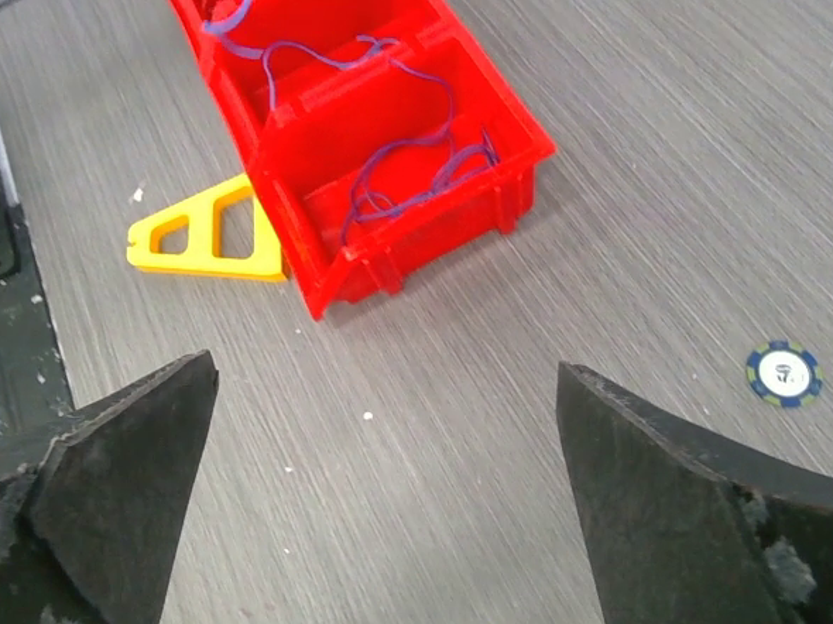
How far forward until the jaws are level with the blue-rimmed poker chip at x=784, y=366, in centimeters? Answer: 11.9 centimeters
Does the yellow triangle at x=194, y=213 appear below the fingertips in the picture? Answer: No
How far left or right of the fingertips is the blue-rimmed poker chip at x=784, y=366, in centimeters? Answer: 23.4 centimeters to the right
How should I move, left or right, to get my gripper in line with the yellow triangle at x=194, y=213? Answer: Left
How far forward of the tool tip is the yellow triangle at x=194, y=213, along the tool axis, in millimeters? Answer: 270 millimeters
